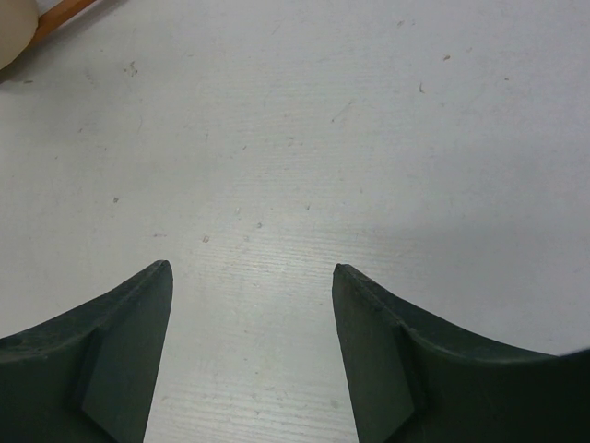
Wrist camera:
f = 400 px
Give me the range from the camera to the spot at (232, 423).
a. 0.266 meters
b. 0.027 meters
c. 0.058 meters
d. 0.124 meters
a
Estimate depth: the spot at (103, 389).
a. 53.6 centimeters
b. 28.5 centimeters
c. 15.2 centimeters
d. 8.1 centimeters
d
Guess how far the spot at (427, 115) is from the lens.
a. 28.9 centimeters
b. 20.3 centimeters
a
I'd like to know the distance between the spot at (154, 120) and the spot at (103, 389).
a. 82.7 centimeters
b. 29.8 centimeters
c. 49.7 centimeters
b
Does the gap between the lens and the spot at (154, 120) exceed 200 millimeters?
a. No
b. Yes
b
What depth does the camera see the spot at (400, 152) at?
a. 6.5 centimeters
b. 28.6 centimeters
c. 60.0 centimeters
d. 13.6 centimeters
b
